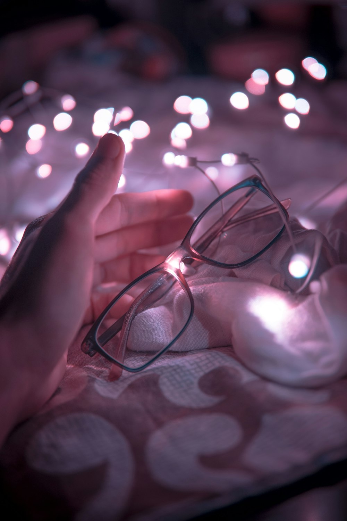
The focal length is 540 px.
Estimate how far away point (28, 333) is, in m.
0.24
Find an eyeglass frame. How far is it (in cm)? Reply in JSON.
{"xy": [177, 273], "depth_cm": 28.9}
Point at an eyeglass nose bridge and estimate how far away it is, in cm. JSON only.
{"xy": [179, 257], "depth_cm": 29.7}
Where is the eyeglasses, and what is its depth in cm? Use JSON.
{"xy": [168, 281], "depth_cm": 29.2}
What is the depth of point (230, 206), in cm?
32.4
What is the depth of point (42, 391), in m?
0.24
